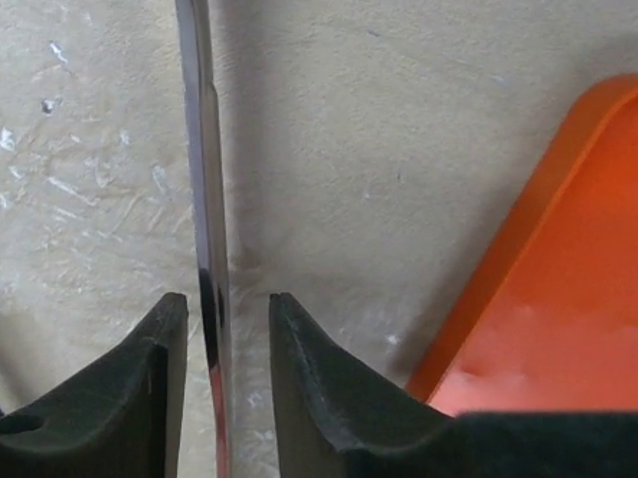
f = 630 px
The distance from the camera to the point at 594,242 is 16 centimetres.
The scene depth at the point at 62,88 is 14 centimetres.
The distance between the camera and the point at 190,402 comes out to 17 centimetres.
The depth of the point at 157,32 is 14 centimetres.
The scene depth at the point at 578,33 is 15 centimetres.
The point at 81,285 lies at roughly 16 centimetres from the camera.
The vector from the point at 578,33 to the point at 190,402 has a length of 13 centimetres.
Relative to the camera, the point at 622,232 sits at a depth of 16 centimetres.
